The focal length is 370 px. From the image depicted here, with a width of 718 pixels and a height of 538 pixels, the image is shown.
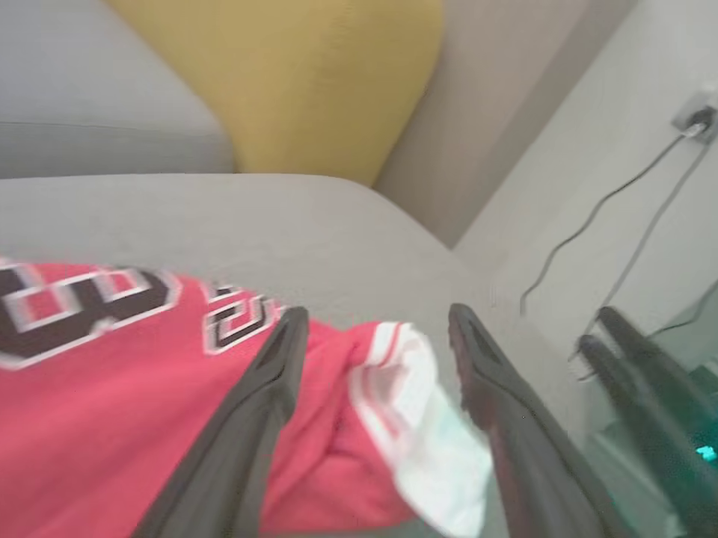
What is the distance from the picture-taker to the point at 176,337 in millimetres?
191

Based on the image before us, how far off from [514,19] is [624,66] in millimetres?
281

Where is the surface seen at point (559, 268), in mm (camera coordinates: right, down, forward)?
(491, -1, 869)

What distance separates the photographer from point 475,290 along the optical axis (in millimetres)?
500

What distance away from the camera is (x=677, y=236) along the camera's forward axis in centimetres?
71.5

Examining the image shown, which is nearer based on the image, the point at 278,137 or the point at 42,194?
the point at 42,194

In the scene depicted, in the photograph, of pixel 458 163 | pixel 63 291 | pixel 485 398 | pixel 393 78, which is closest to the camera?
pixel 485 398

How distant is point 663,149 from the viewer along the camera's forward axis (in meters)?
0.711

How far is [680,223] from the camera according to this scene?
2.326 ft

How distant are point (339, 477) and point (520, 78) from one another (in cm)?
73.3

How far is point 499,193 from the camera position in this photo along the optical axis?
931mm

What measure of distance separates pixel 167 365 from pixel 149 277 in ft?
0.161

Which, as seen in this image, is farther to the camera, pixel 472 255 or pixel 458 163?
pixel 472 255

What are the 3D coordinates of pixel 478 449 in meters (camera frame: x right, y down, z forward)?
(0.069, 0.105, 0.204)

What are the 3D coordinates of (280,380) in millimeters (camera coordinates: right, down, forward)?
(-18, 25, 81)

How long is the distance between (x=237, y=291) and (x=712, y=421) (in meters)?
0.257

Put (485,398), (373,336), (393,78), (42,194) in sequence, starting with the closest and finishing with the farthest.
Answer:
(485,398), (373,336), (42,194), (393,78)

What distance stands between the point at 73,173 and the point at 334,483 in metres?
0.480

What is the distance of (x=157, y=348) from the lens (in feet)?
0.597

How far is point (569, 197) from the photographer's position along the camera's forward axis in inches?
32.82

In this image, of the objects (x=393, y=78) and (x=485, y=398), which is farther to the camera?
(x=393, y=78)

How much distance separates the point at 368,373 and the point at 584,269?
2.676 ft

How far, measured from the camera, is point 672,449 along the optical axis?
0.124m
